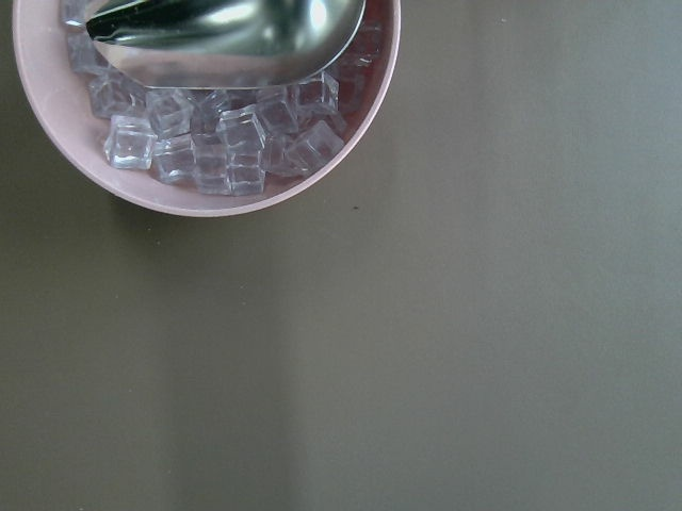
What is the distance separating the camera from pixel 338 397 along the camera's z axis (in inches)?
13.95

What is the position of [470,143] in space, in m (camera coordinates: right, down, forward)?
(0.090, -0.078, 0.347)

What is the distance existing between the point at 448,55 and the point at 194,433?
32.5cm

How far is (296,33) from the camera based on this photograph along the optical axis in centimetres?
24.4

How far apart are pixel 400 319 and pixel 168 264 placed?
0.17m

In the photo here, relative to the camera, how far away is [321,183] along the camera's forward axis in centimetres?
35.0

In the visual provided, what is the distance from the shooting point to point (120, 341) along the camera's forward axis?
0.35 meters

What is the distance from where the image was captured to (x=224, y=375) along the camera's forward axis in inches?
13.97

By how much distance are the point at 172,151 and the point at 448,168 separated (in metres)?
0.18

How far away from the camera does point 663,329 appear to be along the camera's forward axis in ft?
1.15

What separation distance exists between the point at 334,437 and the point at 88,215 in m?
0.24

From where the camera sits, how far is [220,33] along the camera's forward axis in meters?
0.25

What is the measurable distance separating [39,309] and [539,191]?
36.7 cm

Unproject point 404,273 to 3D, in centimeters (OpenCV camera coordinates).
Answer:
(4.4, 1.4, 35.1)

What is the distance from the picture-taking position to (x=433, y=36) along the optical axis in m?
0.34

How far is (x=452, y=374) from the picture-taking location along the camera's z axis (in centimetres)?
35.3

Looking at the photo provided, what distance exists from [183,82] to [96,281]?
16.5 cm

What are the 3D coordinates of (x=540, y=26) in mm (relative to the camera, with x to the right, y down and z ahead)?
(139, -159, 344)
